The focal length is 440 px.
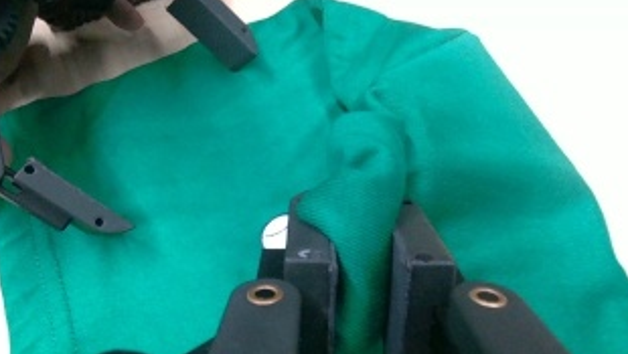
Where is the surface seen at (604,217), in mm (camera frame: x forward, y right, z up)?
(166, 109, -15)

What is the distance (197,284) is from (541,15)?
8.25 inches

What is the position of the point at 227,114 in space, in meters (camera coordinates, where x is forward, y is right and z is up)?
(0.198, -0.039, 0.028)

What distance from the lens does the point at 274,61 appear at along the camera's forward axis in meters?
0.213

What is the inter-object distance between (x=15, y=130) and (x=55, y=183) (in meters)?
0.072

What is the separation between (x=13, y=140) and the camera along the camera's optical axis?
0.189 m

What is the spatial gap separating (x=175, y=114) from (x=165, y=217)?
0.172ft

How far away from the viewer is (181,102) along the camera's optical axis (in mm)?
202

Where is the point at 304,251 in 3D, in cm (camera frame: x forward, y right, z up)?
(7.7, -0.2, -1.3)

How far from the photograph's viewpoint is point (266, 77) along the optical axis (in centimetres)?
20.8

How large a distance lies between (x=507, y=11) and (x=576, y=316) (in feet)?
0.533

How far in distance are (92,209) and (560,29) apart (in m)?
0.226

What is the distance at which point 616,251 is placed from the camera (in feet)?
0.522

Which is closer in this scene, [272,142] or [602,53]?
[272,142]

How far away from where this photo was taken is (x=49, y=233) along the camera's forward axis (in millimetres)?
169

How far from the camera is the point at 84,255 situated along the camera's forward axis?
0.163 m

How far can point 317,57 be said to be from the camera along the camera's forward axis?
0.211m

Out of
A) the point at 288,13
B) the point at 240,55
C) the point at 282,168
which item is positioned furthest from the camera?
the point at 288,13

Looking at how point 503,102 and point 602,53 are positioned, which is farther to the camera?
point 602,53

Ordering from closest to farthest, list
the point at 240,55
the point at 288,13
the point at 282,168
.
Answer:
the point at 282,168, the point at 240,55, the point at 288,13

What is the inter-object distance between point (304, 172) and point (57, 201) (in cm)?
8.9

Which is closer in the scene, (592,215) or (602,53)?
(592,215)

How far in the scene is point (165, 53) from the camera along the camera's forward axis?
22.1 centimetres
